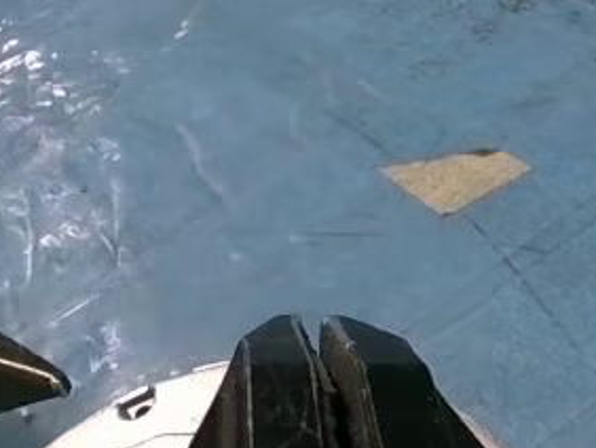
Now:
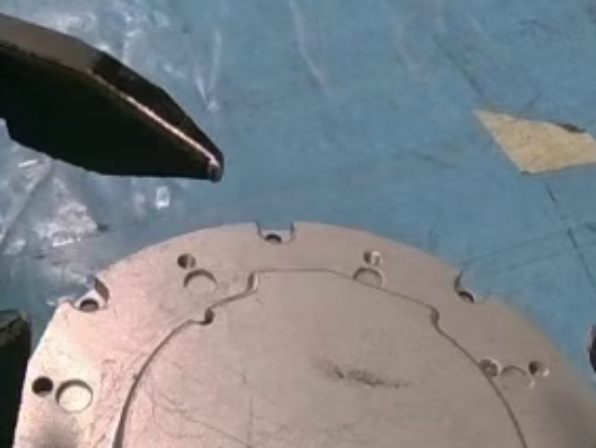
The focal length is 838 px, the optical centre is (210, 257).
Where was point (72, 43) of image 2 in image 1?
moved
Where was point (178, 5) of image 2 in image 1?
[76, 168]
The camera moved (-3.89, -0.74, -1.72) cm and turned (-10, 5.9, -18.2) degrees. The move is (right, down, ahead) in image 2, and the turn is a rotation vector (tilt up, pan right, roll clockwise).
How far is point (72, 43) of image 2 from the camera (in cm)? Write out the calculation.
Match in image 1: it moved, so can't triangulate
Estimated depth: about 15.9 cm
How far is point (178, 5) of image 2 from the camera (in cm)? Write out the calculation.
Match in image 1: (76, 168)
Lens distortion: small
Without the rotation = (76, 168) rotated by (10, -5.9, 18.2) degrees = (41, -40)
Disparity in x = 41 - 178 = -137 px
Pixels from centre = 41 - 210 = -169 px
Depth = (focal length * move right - pixels from centre * move ahead) / disparity = (838 * (-3.89) - (-169) * (-1.72)) / (-137) = (-3259.82 - 290.68) / (-137) = -3550.5 / (-137) = 25.9 cm
